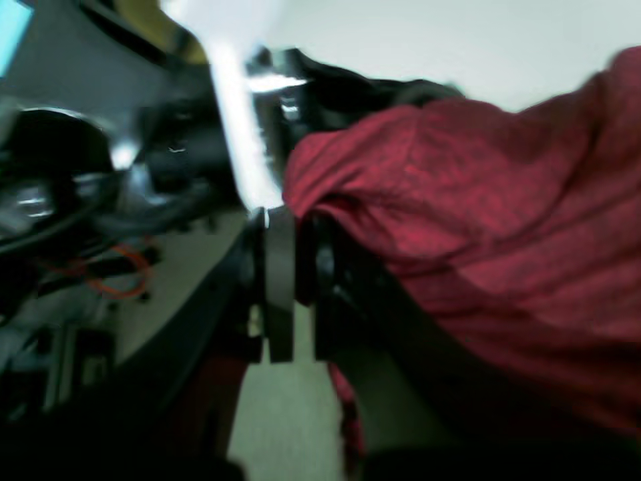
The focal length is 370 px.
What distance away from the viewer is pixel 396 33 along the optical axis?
281 mm

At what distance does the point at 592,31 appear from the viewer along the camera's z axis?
206 millimetres

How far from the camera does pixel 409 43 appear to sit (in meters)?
0.271

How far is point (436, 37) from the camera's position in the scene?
260mm

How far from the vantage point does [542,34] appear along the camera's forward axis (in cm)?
22.0

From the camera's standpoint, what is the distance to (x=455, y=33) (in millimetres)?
253

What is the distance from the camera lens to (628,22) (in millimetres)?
198
